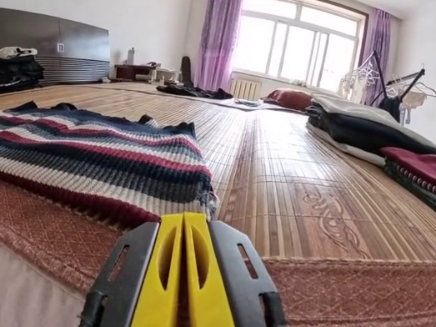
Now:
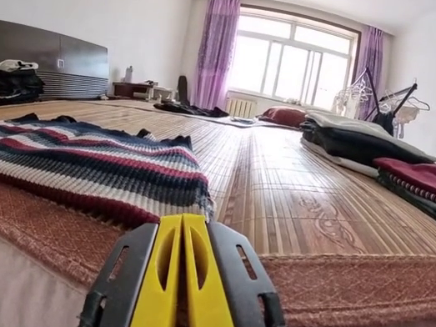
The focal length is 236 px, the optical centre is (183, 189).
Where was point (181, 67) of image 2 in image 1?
[184, 47]
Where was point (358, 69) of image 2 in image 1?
[364, 52]
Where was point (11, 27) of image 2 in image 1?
[8, 13]
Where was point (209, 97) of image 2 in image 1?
[213, 78]
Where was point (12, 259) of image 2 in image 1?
[8, 263]
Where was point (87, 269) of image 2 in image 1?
[82, 274]
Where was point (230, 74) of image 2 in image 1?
[234, 55]
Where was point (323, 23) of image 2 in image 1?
[329, 4]
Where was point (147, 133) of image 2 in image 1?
[148, 120]
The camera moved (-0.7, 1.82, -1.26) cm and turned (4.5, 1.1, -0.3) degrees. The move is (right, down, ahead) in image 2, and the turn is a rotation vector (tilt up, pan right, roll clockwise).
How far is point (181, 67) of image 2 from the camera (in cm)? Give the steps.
Match in image 1: (184, 47)
Lens distortion: too large to triangulate
Depth ≈ 530.3 cm
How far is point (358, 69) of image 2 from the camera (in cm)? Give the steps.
Match in image 1: (364, 52)
Lens distortion: too large to triangulate
Depth ≈ 402.9 cm
